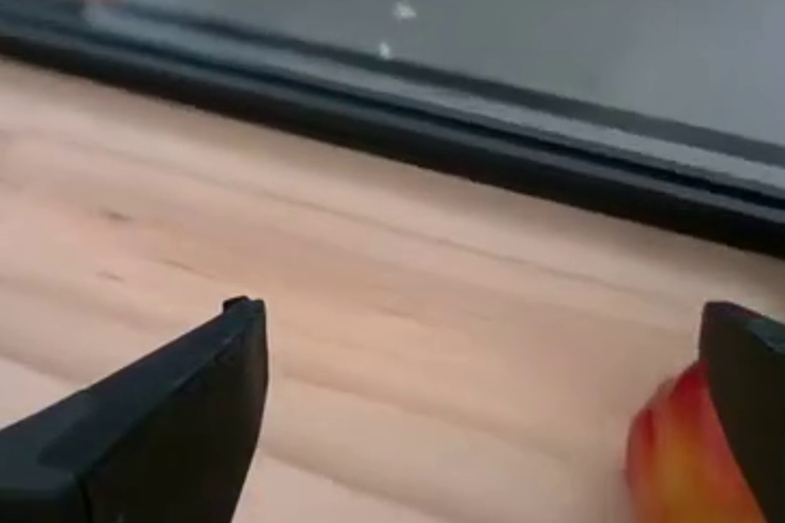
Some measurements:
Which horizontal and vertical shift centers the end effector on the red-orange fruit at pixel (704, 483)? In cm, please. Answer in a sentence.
Translate 6.1 cm to the right and 7.5 cm down.
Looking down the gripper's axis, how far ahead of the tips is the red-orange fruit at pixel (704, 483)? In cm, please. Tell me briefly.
Looks like 4.8 cm.
